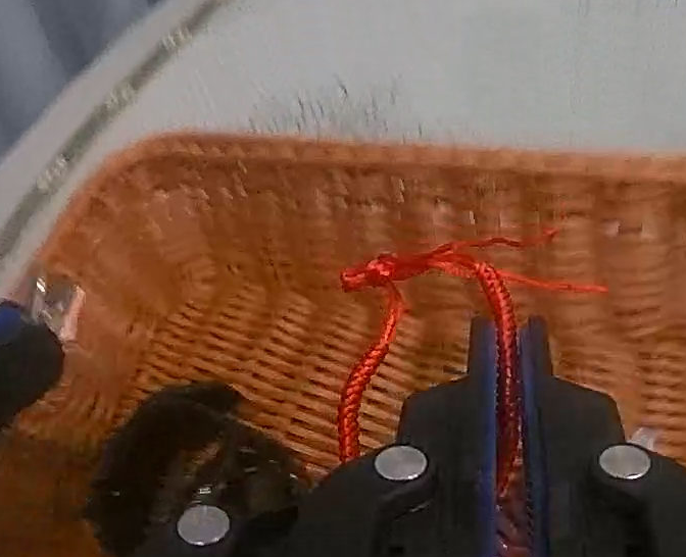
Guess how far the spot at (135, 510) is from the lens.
18.3 cm
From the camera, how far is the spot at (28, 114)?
58.5 cm
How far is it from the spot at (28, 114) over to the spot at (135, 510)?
53.4 cm
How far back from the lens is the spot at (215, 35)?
46.9 cm
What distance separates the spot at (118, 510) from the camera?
18.3 cm
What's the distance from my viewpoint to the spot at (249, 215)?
25.0 cm
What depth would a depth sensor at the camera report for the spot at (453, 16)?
38.5 cm
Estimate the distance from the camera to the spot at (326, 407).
21.4 cm
